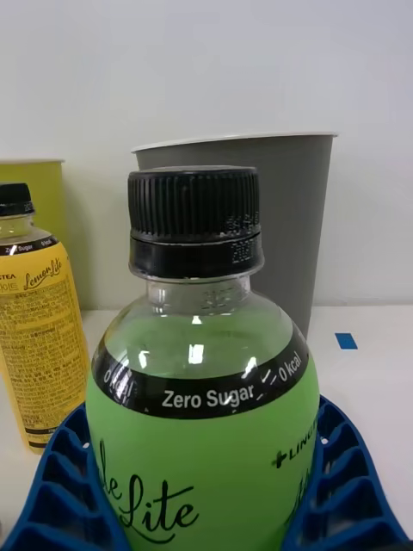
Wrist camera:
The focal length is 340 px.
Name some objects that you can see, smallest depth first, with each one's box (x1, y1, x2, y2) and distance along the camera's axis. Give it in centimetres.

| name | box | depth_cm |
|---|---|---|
| yellow bottle | [0, 183, 89, 453] | 23.9 |
| gray cup | [133, 133, 335, 336] | 28.0 |
| yellow-green cup | [0, 159, 66, 245] | 37.8 |
| blue tape piece | [335, 332, 358, 350] | 40.1 |

